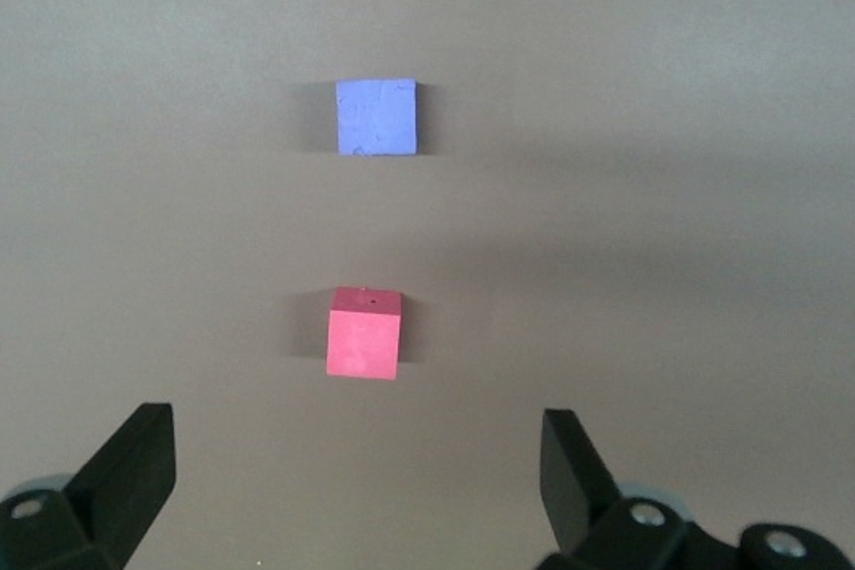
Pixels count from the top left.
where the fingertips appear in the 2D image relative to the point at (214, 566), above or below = Above.
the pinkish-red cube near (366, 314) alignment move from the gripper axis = 0.017 meters left, then 0.059 meters down.
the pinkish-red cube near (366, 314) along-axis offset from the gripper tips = 0.358 meters.
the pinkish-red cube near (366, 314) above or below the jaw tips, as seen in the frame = Above.
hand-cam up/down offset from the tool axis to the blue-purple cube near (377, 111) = 0.109 meters up.
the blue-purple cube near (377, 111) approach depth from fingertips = 0.337 meters.
